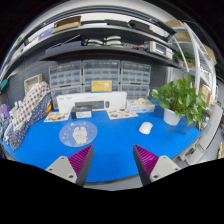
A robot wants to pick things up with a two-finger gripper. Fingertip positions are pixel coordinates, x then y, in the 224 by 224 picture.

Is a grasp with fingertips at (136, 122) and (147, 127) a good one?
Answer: No

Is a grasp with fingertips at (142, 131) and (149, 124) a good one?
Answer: No

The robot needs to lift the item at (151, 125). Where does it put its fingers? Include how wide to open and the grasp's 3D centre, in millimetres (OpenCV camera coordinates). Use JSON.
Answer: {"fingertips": [[139, 126], [151, 131]], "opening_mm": 77, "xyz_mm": [190, 98, 463]}

